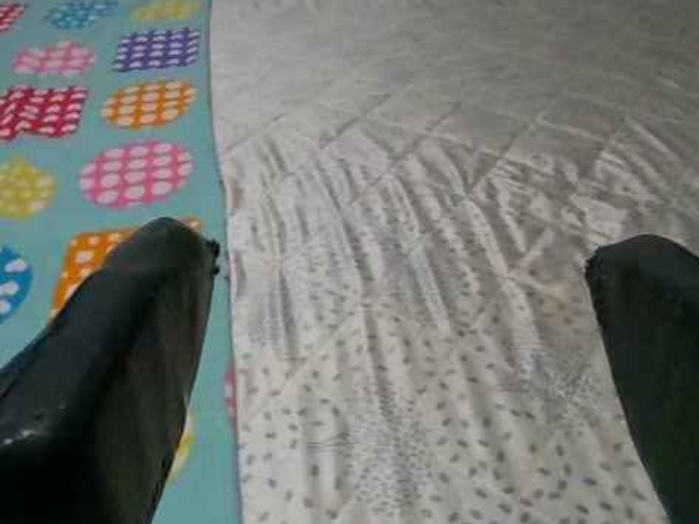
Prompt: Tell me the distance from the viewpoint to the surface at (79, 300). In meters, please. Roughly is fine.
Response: approx. 0.07 m

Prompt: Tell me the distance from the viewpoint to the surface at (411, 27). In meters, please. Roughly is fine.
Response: approx. 1.01 m

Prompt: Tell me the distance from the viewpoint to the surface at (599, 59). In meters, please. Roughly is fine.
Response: approx. 0.90 m

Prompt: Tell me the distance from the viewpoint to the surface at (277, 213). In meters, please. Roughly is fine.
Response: approx. 0.65 m

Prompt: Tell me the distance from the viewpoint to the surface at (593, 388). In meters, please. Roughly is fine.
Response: approx. 0.48 m

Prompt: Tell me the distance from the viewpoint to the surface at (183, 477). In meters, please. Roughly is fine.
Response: approx. 0.44 m

